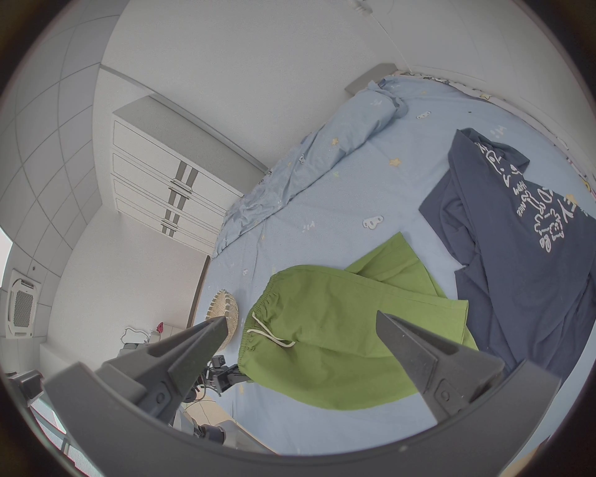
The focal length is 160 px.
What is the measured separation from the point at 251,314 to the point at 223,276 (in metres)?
0.603

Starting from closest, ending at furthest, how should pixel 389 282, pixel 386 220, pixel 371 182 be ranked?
pixel 389 282, pixel 386 220, pixel 371 182

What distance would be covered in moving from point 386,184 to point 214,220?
182.2cm

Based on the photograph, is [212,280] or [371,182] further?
[212,280]

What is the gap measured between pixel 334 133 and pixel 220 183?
3.696 ft

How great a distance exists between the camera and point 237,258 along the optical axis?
0.889m

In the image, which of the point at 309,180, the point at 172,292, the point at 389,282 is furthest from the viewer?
the point at 172,292

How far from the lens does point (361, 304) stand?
0.277m

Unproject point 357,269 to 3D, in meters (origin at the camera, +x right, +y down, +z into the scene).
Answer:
(0.130, 0.065, 0.327)

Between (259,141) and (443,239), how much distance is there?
5.700ft

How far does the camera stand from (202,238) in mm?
2041

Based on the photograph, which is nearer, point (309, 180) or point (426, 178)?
point (426, 178)

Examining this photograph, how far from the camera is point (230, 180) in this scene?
1.370m

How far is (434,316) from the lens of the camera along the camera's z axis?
0.584 feet

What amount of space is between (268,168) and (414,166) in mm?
1648

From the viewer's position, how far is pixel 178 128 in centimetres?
110.4

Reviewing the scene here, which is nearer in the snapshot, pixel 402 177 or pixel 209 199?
pixel 402 177

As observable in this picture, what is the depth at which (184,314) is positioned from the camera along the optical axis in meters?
2.591

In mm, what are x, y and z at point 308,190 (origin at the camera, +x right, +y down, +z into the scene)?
(49, -201, 649)

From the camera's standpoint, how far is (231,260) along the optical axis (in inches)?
37.44

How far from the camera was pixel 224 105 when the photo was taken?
1.162m

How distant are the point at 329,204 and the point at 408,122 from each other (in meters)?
0.393

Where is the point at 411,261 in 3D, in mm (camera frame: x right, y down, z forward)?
(206, 41, 249)
